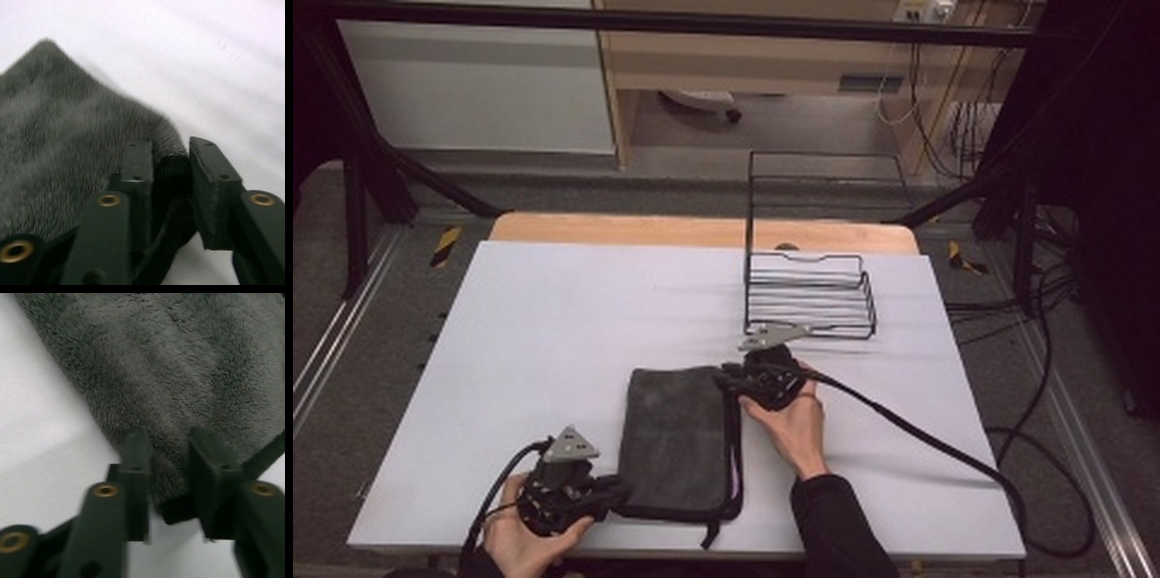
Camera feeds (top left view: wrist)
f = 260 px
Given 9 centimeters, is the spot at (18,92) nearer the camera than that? no
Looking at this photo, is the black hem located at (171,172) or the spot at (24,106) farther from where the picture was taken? It would be the spot at (24,106).
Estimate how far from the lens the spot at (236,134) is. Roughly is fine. 15 centimeters, roughly.
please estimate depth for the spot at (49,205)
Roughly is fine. That's 9 centimeters.
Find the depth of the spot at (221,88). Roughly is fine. About 17 centimeters from the camera.
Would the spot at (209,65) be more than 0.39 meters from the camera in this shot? no
